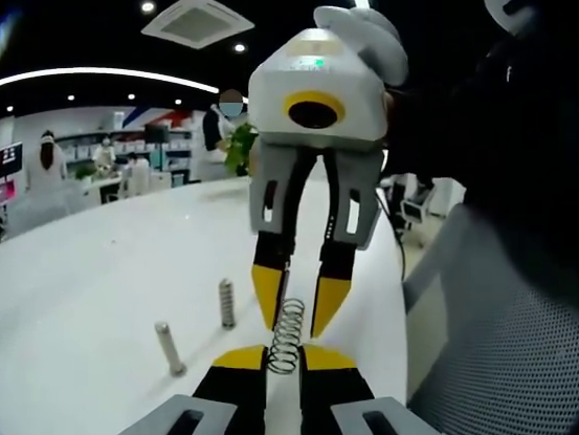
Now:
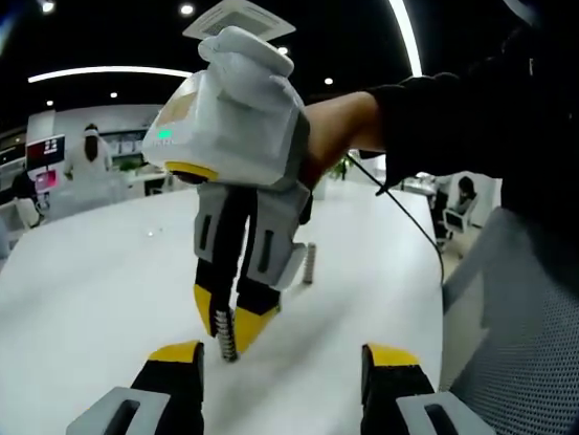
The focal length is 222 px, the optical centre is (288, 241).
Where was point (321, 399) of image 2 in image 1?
[285, 418]
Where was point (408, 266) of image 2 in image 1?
[366, 266]
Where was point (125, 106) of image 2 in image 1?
[81, 109]
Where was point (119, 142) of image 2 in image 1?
[75, 147]
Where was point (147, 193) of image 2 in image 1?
[103, 200]
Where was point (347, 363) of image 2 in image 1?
hidden
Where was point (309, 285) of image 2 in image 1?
hidden
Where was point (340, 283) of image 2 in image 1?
[296, 290]
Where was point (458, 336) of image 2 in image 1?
[423, 336]
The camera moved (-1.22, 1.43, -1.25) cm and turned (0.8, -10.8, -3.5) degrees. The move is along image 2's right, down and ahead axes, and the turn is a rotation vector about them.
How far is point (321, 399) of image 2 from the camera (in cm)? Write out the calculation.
In image 1: (285, 418)
Lens distortion: too large to triangulate
Depth by eye ≈ 14.0 cm
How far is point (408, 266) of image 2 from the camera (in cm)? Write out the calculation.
In image 1: (366, 266)
Lens distortion: too large to triangulate
Depth by eye ≈ 36.8 cm
